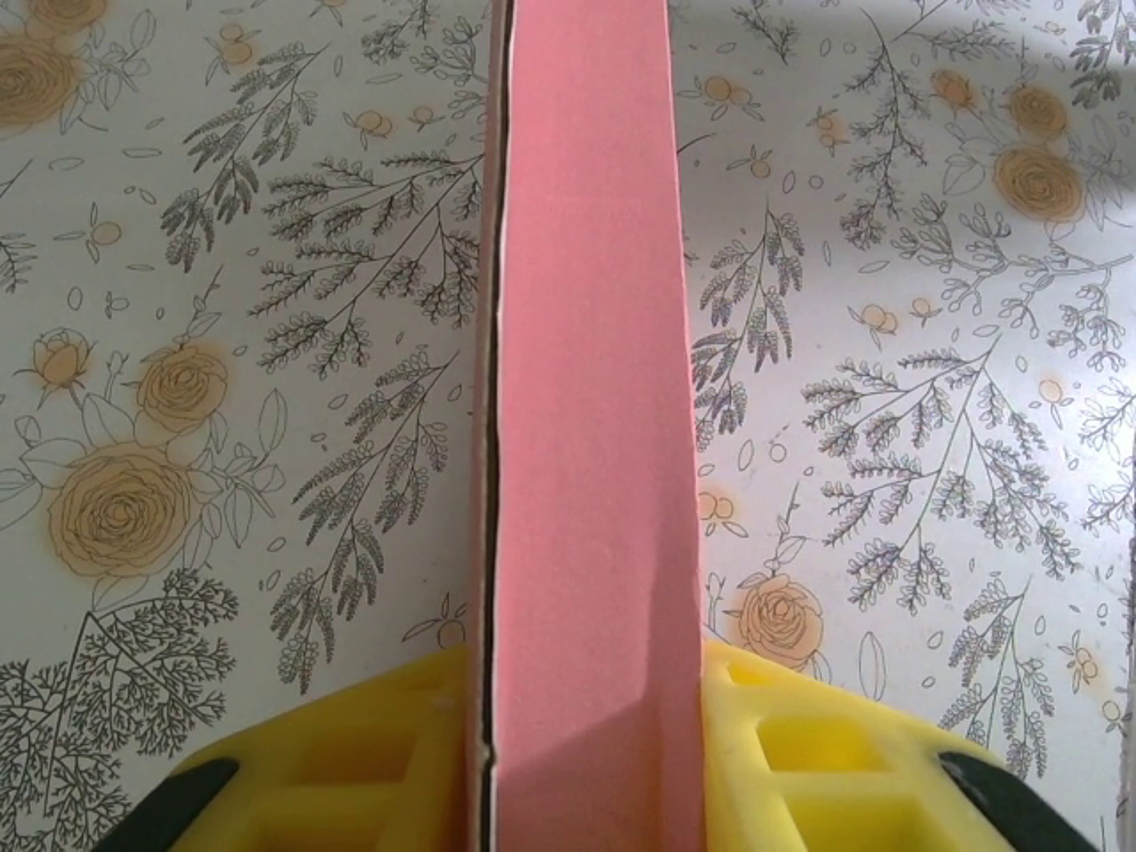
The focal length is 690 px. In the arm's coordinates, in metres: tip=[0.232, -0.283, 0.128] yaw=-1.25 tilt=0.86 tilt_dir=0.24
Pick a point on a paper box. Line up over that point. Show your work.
Paper box: at (577, 444)
Where the gripper would land: (587, 680)
Offset right in the picture ≈ -0.003 m
Offset up in the picture ≈ 0.025 m
Picture right, in the arm's axes = (cos(yaw), sin(yaw)) = (cos(-1.25), sin(-1.25)) = (0.315, -0.949)
Picture up, in the arm's axes = (-sin(yaw), cos(yaw)) = (0.949, 0.315)
Move = offset right × picture right + offset up × picture up = -0.003 × (0.315, -0.949) + 0.025 × (0.949, 0.315) = (0.023, 0.011) m
Target = tip + move = (0.232, -0.283) + (0.023, 0.011) = (0.255, -0.272) m
Length of the move = √(0.023² + 0.011²) = 0.025 m
Lined up before the move (within 0.02 m)? 0.025 ≥ 0.02, so no
